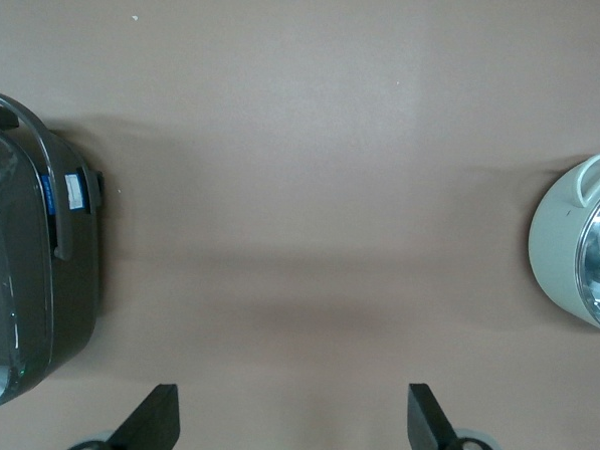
> Estimate how far the big black cooker @ <34, 252> sits to the left or right of the gripper tips.
(a) right by 307 millimeters
(b) left by 307 millimeters
(b) left by 307 millimeters
> find the forward offset of the big black cooker @ <34, 252> from the fingertips along the tool axis
(a) 92 millimeters
(b) 269 millimeters
(c) 54 millimeters
(d) 158 millimeters
(b) 269 millimeters
> What vertical correction in the tool frame aligns the tool tip with the big black cooker @ <34, 252>?
(a) down by 31 millimeters
(b) up by 31 millimeters
(b) up by 31 millimeters
